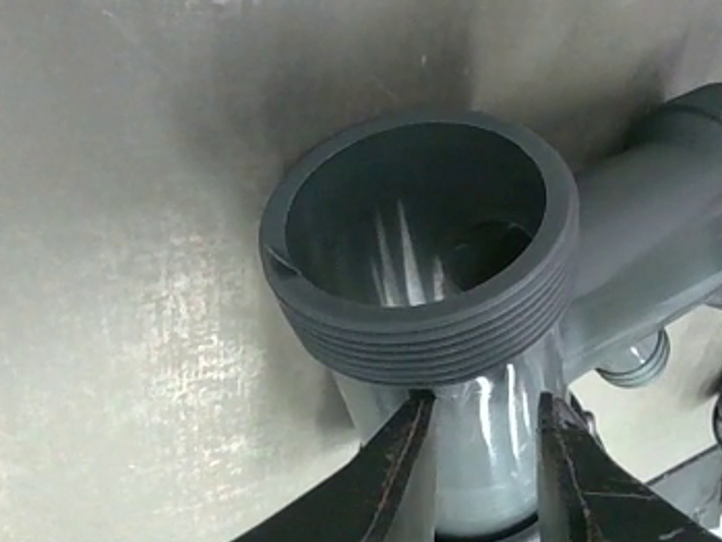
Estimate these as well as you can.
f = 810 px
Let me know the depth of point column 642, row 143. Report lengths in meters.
Around 0.196 m.
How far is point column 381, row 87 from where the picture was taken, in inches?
Around 6.4 in.
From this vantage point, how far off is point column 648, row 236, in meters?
Around 0.171 m.
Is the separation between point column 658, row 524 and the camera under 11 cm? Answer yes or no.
Yes.
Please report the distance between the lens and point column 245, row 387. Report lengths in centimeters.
Around 19.6 cm.
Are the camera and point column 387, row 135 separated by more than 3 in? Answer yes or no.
Yes.
